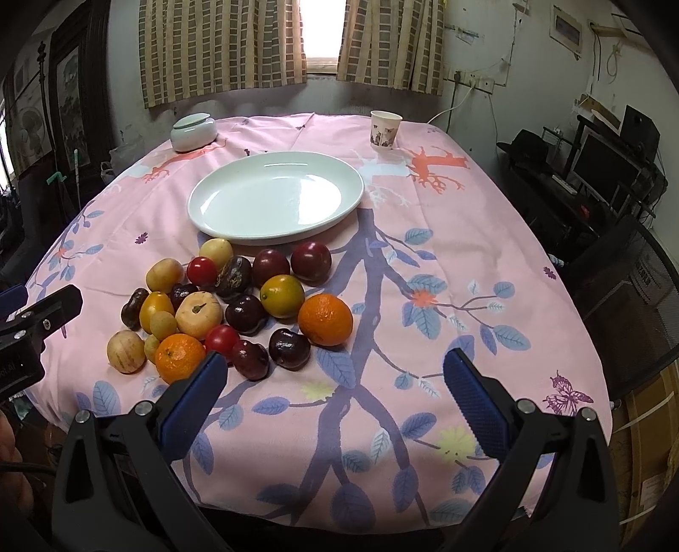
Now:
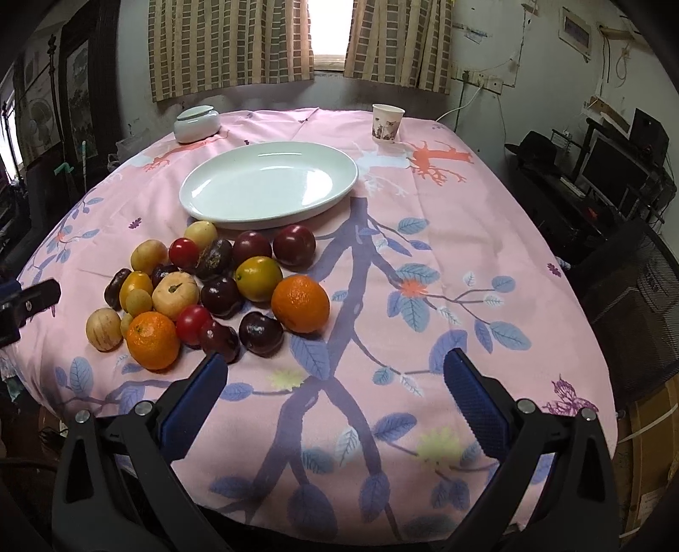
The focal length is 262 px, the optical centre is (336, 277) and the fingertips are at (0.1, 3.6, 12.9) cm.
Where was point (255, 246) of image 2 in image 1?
[275, 264]
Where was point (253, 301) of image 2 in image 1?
[278, 317]
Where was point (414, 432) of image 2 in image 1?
[436, 429]
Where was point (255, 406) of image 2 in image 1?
[294, 418]
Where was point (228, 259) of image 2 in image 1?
[248, 277]
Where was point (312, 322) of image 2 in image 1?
[338, 336]
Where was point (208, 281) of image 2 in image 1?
[231, 300]
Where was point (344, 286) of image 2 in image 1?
[361, 299]
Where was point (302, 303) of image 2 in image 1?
[331, 321]
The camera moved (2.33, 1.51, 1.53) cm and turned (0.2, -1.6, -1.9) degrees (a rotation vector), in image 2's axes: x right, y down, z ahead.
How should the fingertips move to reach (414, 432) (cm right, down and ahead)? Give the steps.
Same point in image 1: (436, 429)
Lens distortion: too large to triangulate
Depth by eye ≈ 13.9 cm
Right of the camera ≈ 5.0 cm
Down from the camera ≈ 9.8 cm
From the fingertips = (right, down, depth) - fingertips = (5.0, 9.8, 13.9) - (0.1, 3.6, 12.9) = (4.9, 6.2, 1.0) cm
Between the fingers? no
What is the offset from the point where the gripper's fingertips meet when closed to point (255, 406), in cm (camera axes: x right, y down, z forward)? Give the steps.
Same point in image 1: (294, 418)
Lens distortion: too large to triangulate
Depth by eye ≈ 14.4 cm
Right of the camera ≈ -5.1 cm
Down from the camera ≈ 8.1 cm
From the fingertips = (right, down, depth) - fingertips = (-5.1, 8.1, 14.4) - (0.1, 3.6, 12.9) = (-5.2, 4.5, 1.5) cm
Between the fingers? no
